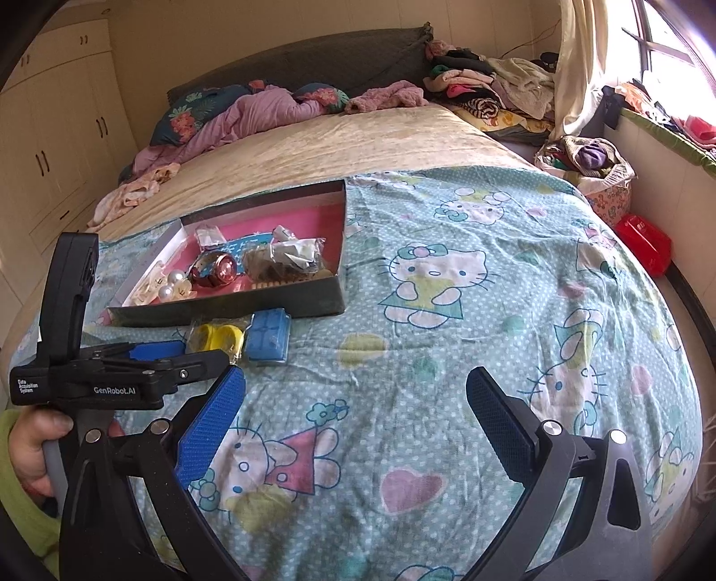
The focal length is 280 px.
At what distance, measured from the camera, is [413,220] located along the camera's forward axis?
32.5 centimetres

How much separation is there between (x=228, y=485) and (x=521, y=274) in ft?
0.979

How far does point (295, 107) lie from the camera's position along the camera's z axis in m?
1.206

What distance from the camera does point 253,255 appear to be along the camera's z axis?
231 mm

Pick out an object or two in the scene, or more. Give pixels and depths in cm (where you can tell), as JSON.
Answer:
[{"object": "basket", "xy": [591, 170]}, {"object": "Hello Kitty bedspread", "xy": [493, 313], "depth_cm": 20.3}, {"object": "earrings", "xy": [217, 337], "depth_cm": 20.7}]

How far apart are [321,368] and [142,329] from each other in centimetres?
22.0

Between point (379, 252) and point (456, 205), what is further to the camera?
point (456, 205)

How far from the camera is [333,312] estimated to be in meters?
0.236

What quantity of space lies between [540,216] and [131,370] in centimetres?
44.2

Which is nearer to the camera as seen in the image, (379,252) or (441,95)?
(379,252)

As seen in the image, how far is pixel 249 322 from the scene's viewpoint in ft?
0.693

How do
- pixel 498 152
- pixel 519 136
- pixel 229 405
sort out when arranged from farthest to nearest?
pixel 519 136
pixel 498 152
pixel 229 405

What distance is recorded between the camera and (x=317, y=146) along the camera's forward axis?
69.9 cm

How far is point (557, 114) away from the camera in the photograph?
3.073 ft

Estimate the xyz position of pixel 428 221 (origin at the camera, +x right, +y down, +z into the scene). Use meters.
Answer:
(0.089, -0.087, 0.317)

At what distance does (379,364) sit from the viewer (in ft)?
0.624

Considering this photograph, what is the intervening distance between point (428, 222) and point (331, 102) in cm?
133.5

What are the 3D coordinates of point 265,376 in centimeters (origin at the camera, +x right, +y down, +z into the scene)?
(-7.1, 6.6, 20.3)
